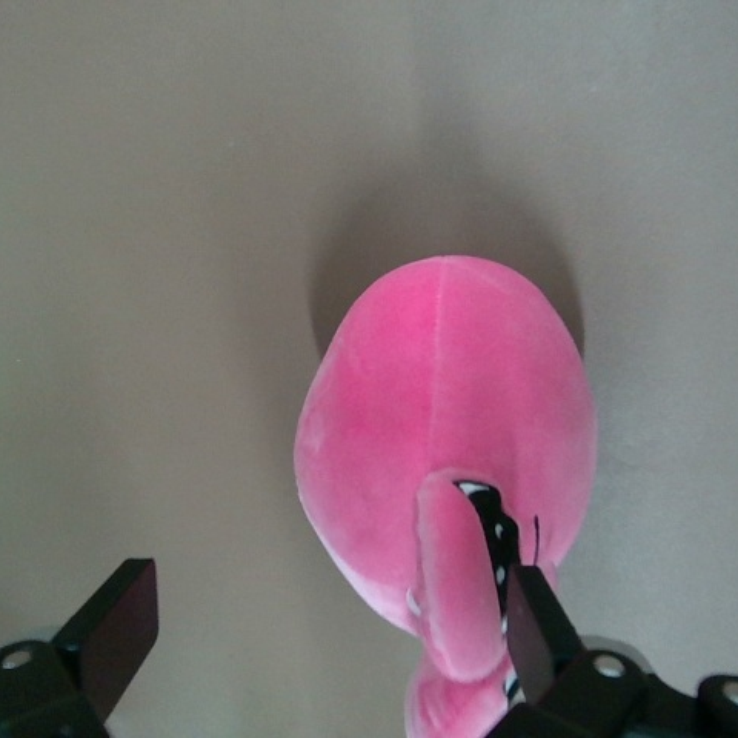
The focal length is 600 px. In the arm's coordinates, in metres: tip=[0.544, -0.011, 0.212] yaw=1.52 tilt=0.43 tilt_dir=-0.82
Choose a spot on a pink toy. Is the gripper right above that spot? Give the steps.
Pink toy: pixel (446, 431)
Going straight down, the gripper lands at: (392, 483)
Offset right in the image ~ 0.019 m
Offset up in the image ~ 0.022 m
Image right, in the arm's axes = (cos(yaw), sin(yaw)) = (cos(1.52), sin(1.52)) = (0.051, 0.999)
Image up, in the arm's axes = (-sin(yaw), cos(yaw)) = (-0.999, 0.051)
Move = offset right * image right + offset up * image up = 0.019 * (0.051, 0.999) + 0.022 * (-0.999, 0.051) = (-0.021, 0.020) m
New position = tip + move = (0.544, -0.011) + (-0.021, 0.020) = (0.523, 0.009) m
Length of the move = sqrt((-0.021)**2 + 0.020**2) = 0.029 m
Lined up (within 0.02 m)? 0.029 >= 0.02, so no
